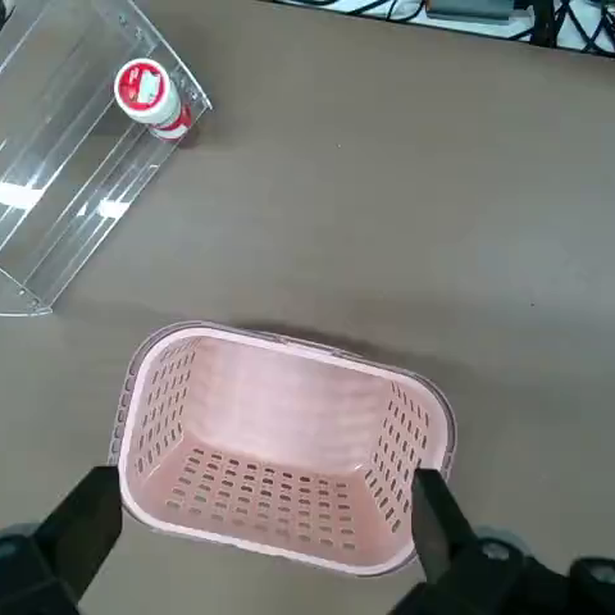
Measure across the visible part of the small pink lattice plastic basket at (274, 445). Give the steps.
Real size: about 19.2 cm
Opposite edges: (259, 551), (306, 342)
Size in pixels = sqrt((306 - 259)^2 + (551 - 342)^2) = 214 px
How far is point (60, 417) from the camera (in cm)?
62.0
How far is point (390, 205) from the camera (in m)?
0.594
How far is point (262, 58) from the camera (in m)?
0.577
